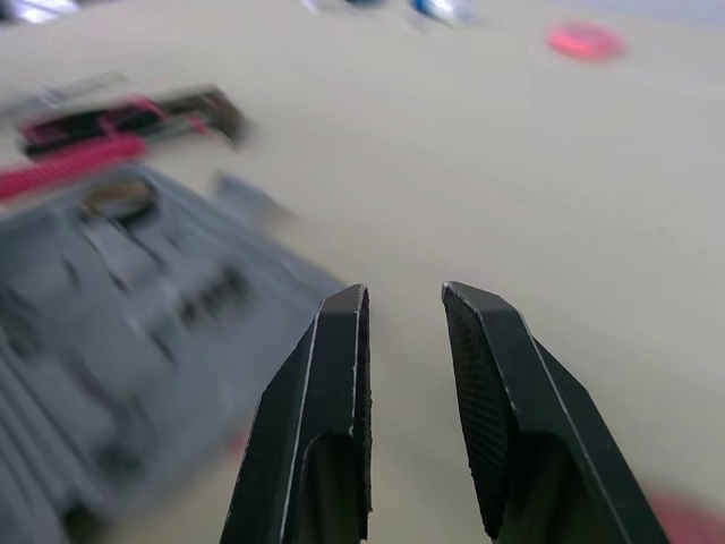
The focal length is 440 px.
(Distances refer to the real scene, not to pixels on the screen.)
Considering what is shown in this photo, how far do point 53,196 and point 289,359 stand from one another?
0.303m

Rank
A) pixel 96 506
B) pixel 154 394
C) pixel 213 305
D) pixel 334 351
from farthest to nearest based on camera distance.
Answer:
pixel 213 305, pixel 154 394, pixel 96 506, pixel 334 351

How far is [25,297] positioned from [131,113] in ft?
0.641

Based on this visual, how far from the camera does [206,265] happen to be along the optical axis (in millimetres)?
241

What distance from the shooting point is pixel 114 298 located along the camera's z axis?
0.228 meters

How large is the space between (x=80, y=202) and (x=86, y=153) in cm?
5.1

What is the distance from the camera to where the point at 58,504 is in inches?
5.82

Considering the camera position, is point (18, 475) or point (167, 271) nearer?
point (18, 475)

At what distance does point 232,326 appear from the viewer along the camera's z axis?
210mm

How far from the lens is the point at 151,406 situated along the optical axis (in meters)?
0.182

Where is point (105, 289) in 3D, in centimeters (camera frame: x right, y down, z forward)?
(-13.5, 0.9, 23.3)

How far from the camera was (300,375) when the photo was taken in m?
0.067

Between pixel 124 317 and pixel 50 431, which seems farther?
pixel 124 317

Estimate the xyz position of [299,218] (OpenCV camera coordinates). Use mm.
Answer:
(-40, -34, 278)

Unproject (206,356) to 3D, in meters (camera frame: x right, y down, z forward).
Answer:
(-0.070, 0.038, 0.200)

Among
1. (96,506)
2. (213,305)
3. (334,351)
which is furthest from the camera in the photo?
(213,305)

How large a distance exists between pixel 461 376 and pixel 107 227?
0.261m

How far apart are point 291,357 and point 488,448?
33mm

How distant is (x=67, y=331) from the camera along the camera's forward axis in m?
0.213

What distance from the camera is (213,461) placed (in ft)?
0.537

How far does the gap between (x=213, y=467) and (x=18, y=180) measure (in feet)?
0.850

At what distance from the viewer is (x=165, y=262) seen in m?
0.244

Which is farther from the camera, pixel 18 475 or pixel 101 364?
pixel 101 364
